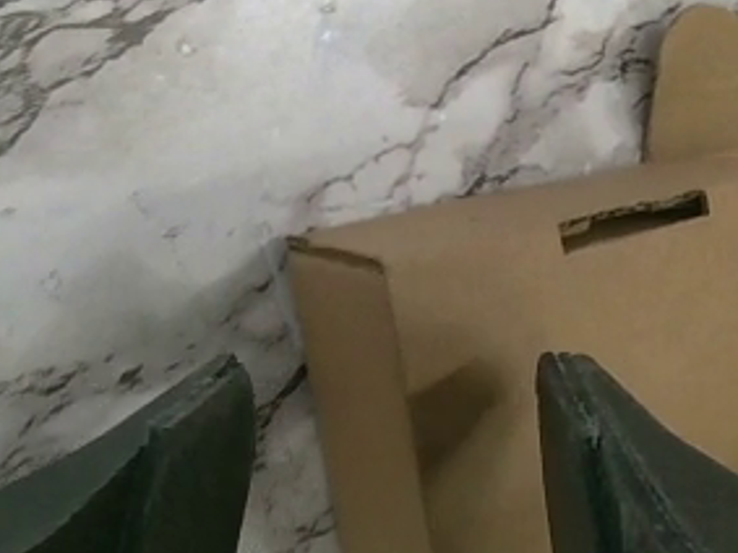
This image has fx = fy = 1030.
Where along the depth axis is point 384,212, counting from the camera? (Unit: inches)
about 8.2 in
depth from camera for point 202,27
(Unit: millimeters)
about 189 mm
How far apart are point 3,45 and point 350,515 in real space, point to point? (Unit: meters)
about 0.103 m
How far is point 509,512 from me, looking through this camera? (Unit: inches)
about 6.3 in
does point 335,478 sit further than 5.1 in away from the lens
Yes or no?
yes
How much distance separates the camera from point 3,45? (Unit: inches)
about 6.9 in
